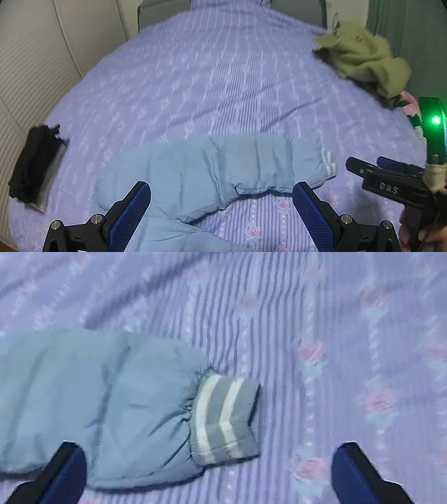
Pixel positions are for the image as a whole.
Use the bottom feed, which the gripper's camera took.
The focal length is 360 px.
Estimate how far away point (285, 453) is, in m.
0.229
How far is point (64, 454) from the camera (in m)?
0.096
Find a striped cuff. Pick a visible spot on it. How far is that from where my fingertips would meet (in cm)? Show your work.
Where the fingertips would meet: at (211, 442), depth ≈ 12.9 cm
Striped cuff: at (223, 419), depth ≈ 22.7 cm
Ahead = object depth - fingertip depth = 22.7 - 12.9 = 9.8 cm
Right of the fingertips ≈ 0.9 cm
Down from the fingertips ≈ 1.2 cm
Straight-line distance = sqrt(ahead^2 + right^2 + down^2) = sqrt(9.8^2 + 0.9^2 + 1.2^2) = 9.9 cm
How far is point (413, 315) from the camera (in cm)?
26.5
